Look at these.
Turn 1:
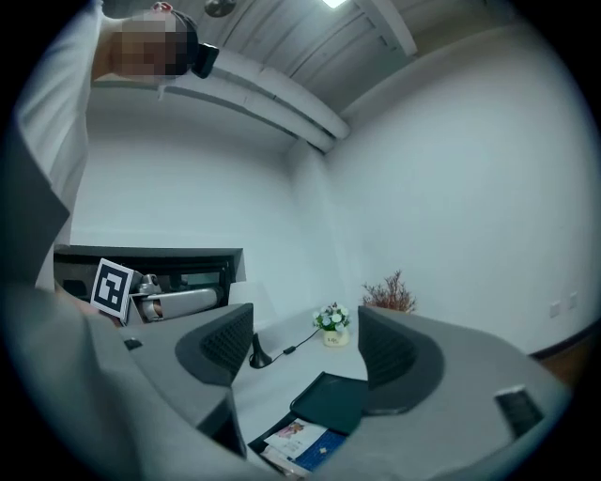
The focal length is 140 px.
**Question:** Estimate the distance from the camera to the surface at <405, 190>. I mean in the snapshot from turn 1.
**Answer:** 87.1 centimeters

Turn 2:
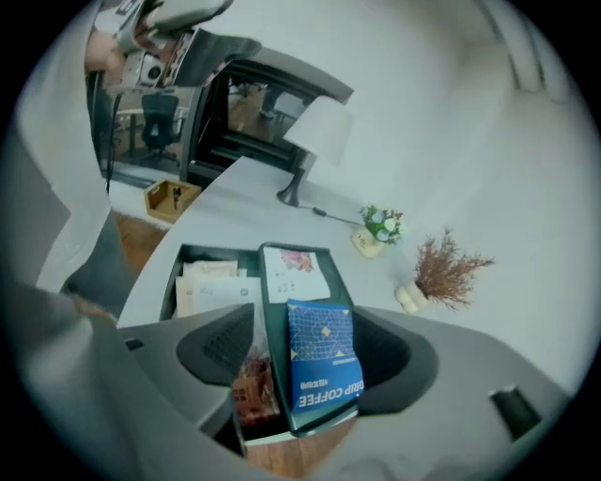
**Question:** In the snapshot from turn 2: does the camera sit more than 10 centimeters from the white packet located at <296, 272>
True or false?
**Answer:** true

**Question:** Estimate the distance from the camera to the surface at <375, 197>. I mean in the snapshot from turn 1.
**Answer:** 105.3 centimeters

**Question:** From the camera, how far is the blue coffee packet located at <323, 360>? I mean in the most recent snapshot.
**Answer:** 12.2 centimeters

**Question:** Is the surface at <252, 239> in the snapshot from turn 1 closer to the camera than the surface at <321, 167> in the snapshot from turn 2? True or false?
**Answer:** false

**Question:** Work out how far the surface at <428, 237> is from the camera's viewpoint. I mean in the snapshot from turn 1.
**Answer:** 76.5 centimeters

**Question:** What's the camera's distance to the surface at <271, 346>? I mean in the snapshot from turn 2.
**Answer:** 12.4 centimeters

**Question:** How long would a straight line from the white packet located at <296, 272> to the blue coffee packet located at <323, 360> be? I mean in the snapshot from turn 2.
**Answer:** 11.8 centimeters

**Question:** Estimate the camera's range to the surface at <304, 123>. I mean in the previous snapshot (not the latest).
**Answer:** 108.4 centimeters

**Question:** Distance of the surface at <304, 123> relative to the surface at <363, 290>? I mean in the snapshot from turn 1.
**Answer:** 157.4 centimeters

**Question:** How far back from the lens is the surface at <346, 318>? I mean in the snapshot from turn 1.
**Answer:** 53.5 centimeters

